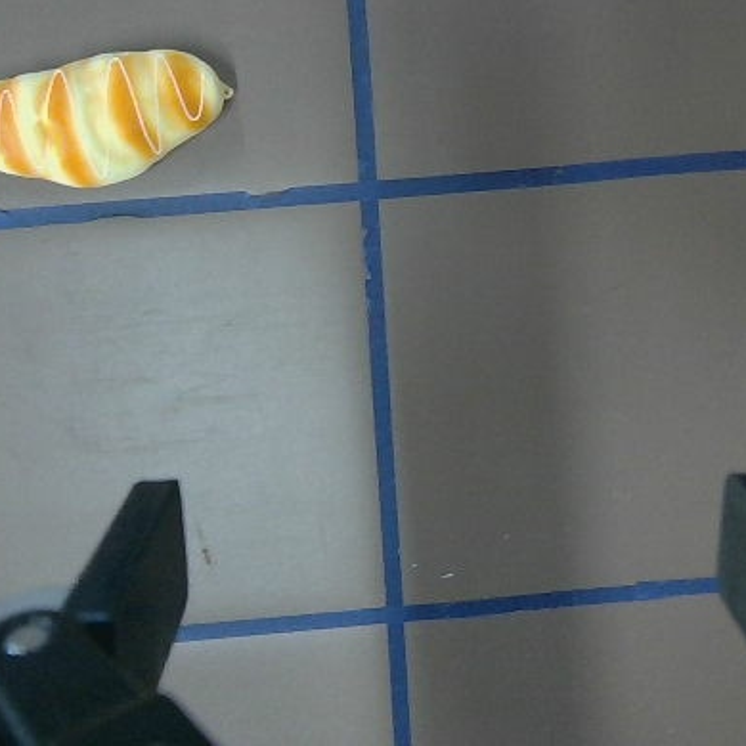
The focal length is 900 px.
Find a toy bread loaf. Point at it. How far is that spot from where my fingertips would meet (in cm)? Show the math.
Where the fingertips would meet: at (453, 501), depth ≈ 15.9 cm
Toy bread loaf: at (90, 117), depth ≈ 42.0 cm
Ahead = object depth − fingertip depth = 42.0 − 15.9 = 26.1 cm
Right of the fingertips ≈ -15.1 cm
Down from the fingertips ≈ -11.7 cm
Straight-line distance = √(ahead² + right² + down²) = √(26.1² + (-15.1)² + (-11.7)²) = 32.3 cm
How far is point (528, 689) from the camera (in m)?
0.517
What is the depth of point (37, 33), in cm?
45.0
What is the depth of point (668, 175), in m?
0.470
